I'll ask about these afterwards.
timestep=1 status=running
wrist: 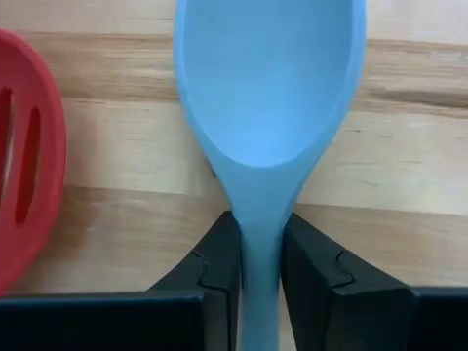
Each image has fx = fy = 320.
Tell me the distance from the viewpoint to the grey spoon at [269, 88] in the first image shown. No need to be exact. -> It's 4 in away.
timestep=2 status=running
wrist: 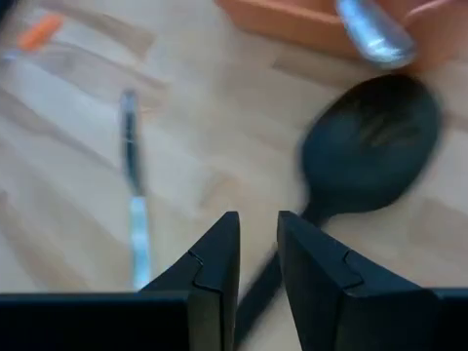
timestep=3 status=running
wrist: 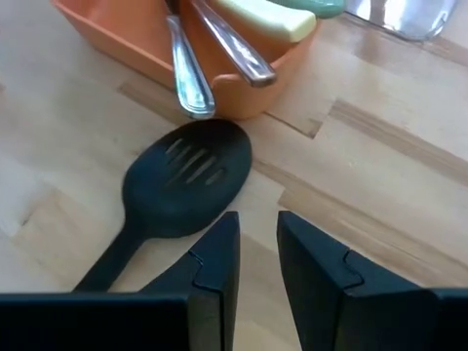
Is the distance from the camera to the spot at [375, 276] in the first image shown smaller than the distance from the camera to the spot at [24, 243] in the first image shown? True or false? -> true
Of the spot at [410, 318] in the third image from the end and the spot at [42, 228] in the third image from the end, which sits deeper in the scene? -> Farther: the spot at [42, 228] in the third image from the end
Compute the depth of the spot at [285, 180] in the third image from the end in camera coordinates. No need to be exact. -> 4 in.
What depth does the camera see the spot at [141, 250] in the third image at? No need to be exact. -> It's about 8 in away.
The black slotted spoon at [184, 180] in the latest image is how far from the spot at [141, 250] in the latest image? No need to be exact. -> roughly 2 in
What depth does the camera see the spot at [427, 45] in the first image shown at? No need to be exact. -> Around 4 in.
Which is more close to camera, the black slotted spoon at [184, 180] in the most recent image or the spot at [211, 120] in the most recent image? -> The black slotted spoon at [184, 180] in the most recent image sits closer.
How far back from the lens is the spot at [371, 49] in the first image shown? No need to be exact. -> I'd say 4 in.
